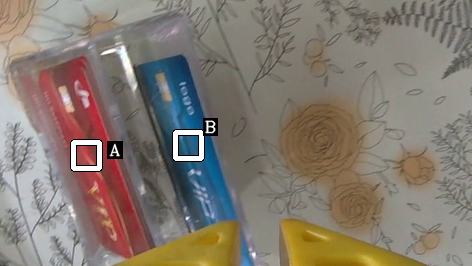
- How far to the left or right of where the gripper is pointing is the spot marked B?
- Left by 2.5 centimetres
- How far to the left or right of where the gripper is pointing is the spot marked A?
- Left by 7.1 centimetres
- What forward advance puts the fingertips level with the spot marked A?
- 5.6 centimetres
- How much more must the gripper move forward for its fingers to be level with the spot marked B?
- 4.2 centimetres
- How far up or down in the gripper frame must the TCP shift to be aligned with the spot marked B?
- Up by 0.1 centimetres
